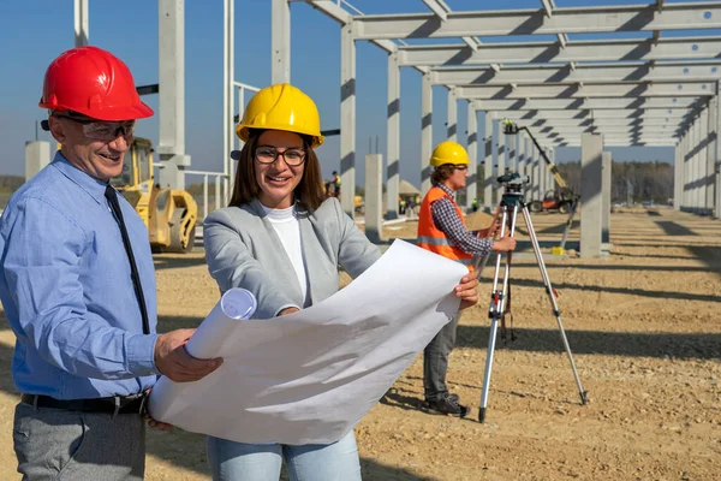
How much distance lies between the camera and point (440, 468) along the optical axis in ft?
14.4

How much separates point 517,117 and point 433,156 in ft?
95.9

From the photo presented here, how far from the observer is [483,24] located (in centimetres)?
1508

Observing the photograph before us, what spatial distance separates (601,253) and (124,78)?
46.0 ft

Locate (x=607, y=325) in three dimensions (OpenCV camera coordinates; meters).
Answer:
(2.70, 0.92, 8.67)

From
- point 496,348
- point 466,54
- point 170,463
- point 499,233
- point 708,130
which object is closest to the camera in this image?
point 170,463

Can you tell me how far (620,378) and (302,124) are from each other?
189 inches

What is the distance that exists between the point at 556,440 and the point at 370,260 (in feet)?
9.61

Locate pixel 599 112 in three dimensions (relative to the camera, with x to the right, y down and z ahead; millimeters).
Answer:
(9833, -5276, 32750)

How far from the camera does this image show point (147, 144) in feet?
51.1

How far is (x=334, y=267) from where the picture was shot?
93.9 inches

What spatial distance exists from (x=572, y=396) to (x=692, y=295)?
5513mm

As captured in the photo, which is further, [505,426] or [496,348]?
[496,348]

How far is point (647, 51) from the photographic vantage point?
687 inches

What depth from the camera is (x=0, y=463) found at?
4.40m

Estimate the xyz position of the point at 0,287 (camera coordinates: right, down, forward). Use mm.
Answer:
(-823, 109, 1816)

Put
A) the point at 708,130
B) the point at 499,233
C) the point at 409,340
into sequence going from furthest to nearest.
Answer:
the point at 708,130 → the point at 499,233 → the point at 409,340

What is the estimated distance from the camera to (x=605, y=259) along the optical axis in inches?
580

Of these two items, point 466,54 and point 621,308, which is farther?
point 466,54

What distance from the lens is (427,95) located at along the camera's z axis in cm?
2323

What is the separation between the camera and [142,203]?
579 inches

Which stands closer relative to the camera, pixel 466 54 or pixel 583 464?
pixel 583 464

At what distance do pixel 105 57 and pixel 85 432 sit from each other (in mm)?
943
